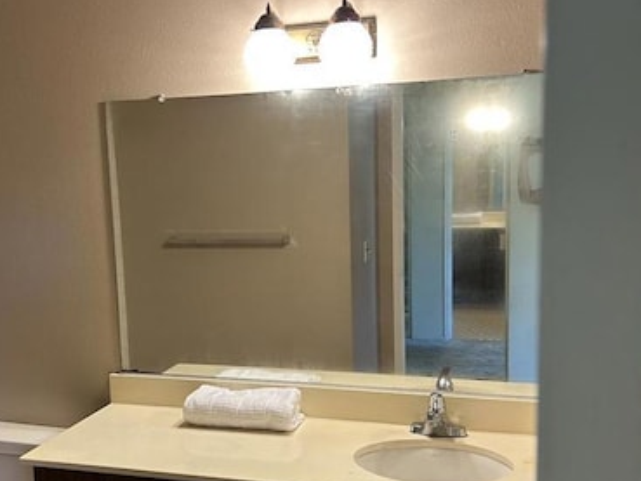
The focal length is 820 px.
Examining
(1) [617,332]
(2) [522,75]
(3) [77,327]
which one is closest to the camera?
(1) [617,332]

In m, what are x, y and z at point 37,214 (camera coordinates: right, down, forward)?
(-0.93, -0.09, 2.62)

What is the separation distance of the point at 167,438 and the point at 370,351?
65 cm

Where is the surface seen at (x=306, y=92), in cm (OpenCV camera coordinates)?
(-4, -42, 239)

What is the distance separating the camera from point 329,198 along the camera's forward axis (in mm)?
2416

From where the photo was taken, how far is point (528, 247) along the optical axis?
228 cm

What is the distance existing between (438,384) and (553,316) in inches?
74.0

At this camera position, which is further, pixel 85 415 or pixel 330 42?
pixel 85 415

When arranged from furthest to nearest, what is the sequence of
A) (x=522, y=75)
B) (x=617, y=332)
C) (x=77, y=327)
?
(x=77, y=327) → (x=522, y=75) → (x=617, y=332)

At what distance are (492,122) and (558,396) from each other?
6.00 ft

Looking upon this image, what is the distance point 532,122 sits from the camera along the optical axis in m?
2.23

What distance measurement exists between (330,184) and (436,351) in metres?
0.57

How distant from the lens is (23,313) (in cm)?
268

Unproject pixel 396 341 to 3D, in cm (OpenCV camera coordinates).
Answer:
(22, 30, 240)

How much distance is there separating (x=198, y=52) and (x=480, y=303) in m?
1.09

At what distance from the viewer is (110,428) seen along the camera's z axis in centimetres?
236

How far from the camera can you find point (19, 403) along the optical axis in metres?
2.74

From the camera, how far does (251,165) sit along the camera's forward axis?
97.2 inches

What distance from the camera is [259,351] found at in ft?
8.25

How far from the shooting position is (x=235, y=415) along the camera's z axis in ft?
7.61

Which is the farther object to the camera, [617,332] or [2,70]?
[2,70]

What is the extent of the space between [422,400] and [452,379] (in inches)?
4.0

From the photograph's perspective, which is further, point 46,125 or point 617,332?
point 46,125
